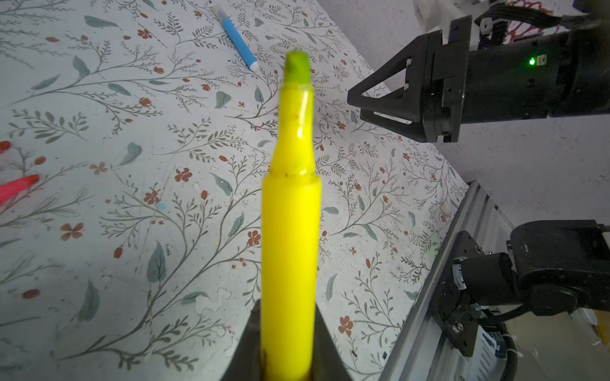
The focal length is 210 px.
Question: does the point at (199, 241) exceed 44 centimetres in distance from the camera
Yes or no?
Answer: No.

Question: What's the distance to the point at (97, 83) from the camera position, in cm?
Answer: 22.6 centimetres.

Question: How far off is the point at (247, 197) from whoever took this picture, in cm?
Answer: 24.5 centimetres.

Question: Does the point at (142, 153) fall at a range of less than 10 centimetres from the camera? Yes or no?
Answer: No.

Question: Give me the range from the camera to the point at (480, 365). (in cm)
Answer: I'd say 28.5 centimetres.

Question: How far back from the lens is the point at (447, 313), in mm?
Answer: Maybe 287 millimetres.

